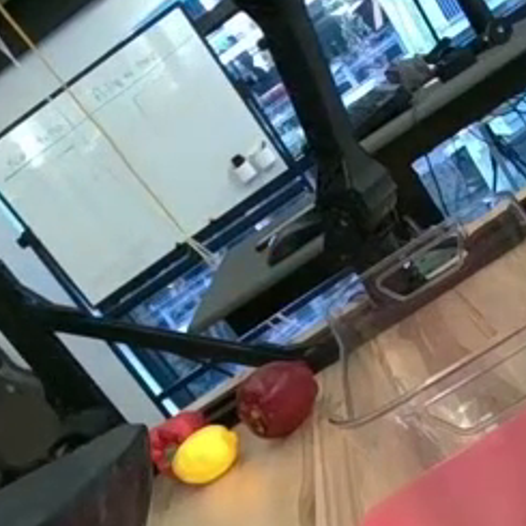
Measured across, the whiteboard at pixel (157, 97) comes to 3.7 feet.
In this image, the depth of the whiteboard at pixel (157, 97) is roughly 10.3 feet.
